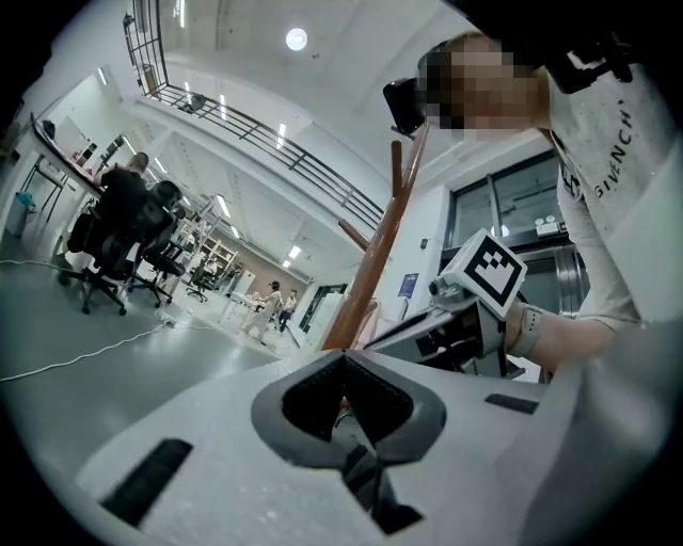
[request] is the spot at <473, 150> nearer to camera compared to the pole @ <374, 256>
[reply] No
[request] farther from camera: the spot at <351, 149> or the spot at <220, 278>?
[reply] The spot at <220, 278>
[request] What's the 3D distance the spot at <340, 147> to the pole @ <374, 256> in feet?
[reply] About 15.9 ft
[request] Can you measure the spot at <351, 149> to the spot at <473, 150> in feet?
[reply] About 9.9 ft
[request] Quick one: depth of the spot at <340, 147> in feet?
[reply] About 12.2 ft
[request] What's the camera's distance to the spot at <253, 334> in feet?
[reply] About 13.0 ft
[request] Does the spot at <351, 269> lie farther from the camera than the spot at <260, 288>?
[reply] No
